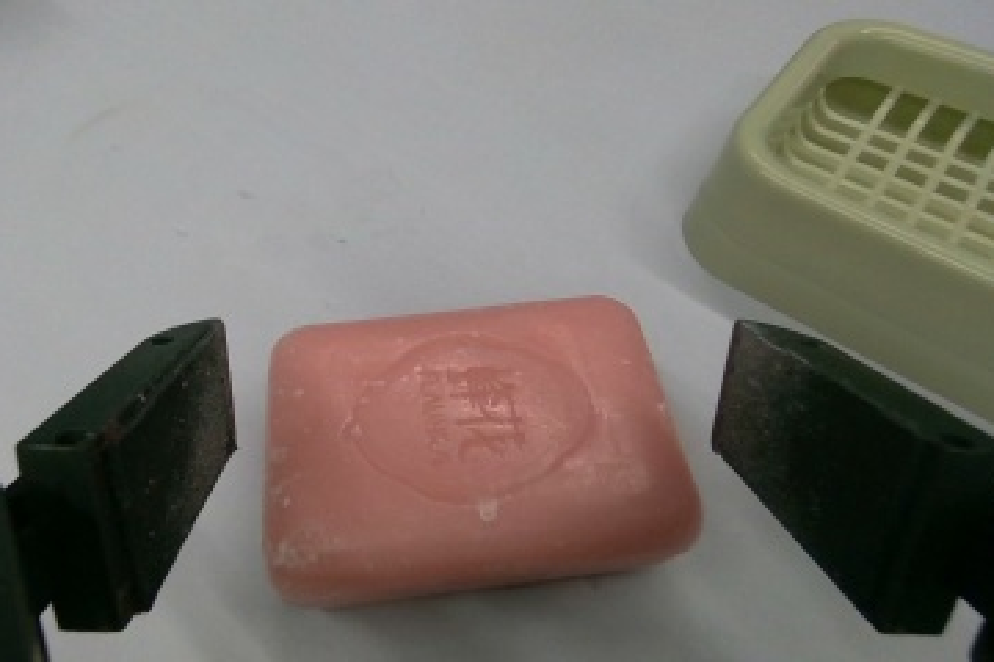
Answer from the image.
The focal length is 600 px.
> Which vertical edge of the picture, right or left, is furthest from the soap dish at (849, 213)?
left
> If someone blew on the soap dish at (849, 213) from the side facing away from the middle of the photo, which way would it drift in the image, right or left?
left
